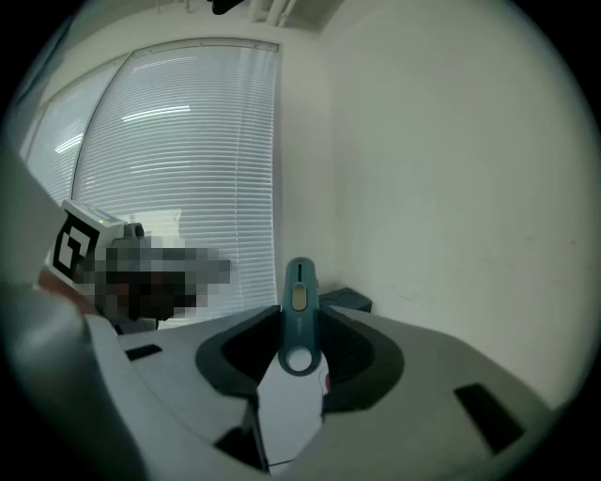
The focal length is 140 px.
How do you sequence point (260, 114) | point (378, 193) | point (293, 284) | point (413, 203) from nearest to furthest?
point (293, 284) → point (413, 203) → point (378, 193) → point (260, 114)

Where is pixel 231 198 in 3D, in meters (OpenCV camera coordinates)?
(-0.280, -0.164, 0.526)

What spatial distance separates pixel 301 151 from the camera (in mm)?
583

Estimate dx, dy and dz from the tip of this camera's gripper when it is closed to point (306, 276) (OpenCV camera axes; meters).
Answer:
(0.012, -0.021, 0.011)

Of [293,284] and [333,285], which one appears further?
[333,285]

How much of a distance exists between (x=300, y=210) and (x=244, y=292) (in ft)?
1.403

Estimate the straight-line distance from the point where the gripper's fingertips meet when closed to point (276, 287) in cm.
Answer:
51.5

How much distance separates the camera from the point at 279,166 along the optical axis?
1.825 ft

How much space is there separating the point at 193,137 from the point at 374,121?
28.26 inches

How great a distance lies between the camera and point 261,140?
541 millimetres

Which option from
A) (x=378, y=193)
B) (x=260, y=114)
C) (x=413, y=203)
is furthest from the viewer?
(x=260, y=114)

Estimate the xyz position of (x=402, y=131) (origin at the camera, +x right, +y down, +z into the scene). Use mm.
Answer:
(297, -318, 303)

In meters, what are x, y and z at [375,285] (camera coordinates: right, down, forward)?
(0.264, 0.163, 0.460)

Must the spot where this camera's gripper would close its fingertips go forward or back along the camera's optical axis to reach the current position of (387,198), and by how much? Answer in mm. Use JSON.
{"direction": "forward", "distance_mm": 290}

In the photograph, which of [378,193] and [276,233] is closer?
[378,193]

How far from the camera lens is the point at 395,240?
382 millimetres

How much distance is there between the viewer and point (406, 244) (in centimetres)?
35.0

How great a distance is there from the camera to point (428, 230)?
28.7 cm

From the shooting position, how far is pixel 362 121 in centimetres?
43.1

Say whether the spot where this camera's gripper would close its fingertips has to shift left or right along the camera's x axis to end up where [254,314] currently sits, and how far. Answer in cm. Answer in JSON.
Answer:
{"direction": "left", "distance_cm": 2.2}

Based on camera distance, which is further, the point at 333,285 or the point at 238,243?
the point at 333,285

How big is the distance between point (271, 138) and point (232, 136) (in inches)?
6.83

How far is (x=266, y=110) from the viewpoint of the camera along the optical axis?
0.529 m

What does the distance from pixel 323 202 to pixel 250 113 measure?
1.805 feet

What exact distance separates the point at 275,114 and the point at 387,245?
0.729 m

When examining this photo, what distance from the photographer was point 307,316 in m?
0.096

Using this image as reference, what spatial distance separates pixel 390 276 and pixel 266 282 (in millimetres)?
482
